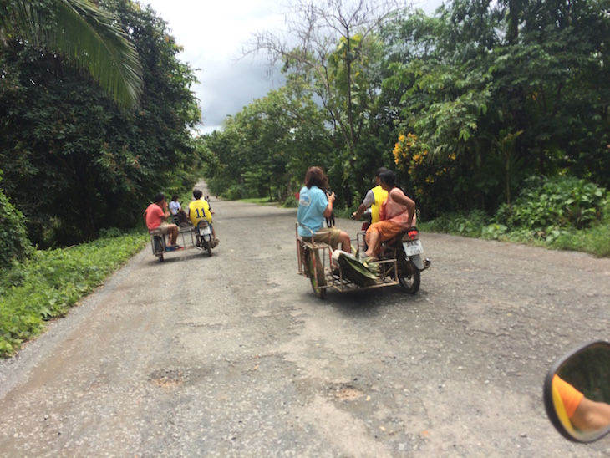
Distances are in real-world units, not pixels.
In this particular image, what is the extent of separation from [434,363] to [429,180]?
10219 mm

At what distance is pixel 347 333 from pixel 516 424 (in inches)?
79.4

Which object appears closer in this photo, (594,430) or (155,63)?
(594,430)

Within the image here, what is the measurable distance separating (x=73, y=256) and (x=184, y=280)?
3550mm

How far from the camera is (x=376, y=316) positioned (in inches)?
197

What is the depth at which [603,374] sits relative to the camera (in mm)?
1384

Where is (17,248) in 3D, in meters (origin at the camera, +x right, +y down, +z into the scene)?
(-5.44, 0.37, 8.16)

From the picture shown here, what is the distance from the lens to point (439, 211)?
1391 cm

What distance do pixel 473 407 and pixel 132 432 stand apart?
91.7 inches

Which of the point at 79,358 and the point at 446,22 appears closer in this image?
the point at 79,358

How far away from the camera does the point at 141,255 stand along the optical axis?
11.8 meters

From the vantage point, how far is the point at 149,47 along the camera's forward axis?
662 inches

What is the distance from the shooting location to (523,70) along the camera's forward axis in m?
10.4

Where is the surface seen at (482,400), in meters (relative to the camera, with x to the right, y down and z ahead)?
(1.25, 1.21, 3.03)

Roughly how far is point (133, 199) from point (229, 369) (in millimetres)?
15169

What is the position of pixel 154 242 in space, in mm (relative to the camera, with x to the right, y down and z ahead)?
(-3547, 324, 10164)

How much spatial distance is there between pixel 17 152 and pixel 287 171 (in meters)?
21.8

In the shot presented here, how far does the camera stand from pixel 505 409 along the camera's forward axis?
2.90 metres

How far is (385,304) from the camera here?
5445mm

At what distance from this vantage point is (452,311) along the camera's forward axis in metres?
5.00

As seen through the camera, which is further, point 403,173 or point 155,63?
point 155,63

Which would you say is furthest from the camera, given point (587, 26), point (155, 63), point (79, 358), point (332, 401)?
point (155, 63)

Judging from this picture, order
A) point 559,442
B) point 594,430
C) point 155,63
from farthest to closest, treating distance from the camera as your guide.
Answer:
1. point 155,63
2. point 559,442
3. point 594,430
